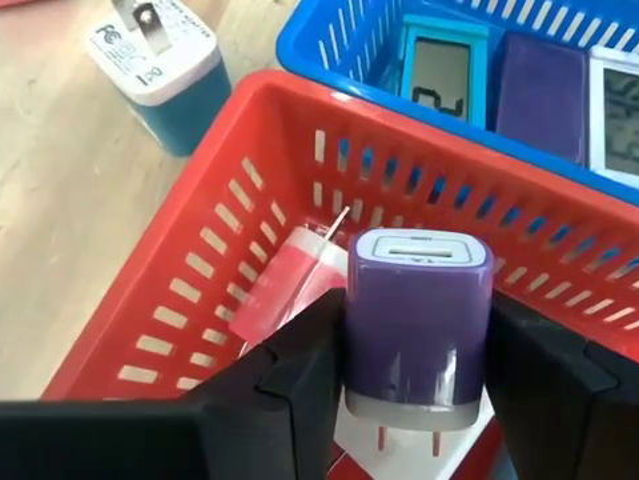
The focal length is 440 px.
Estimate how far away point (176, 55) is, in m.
0.13
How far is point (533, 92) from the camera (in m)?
0.17
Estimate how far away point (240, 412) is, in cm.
4.4
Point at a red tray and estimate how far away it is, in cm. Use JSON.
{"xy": [207, 288], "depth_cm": 11.2}
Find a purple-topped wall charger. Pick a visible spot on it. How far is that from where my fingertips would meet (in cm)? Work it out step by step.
Where the fingertips would meet: at (419, 310), depth ≈ 10.9 cm
Purple-topped wall charger: at (418, 320), depth ≈ 8.3 cm
Forward = object depth − fingertip depth = 8.3 − 10.9 = -2.6 cm
Right of the fingertips ≈ -0.3 cm
Down from the fingertips ≈ -0.2 cm
Total distance = √(forward² + right² + down²) = √((-2.6)² + (-0.3)² + (-0.2)²) = 2.6 cm
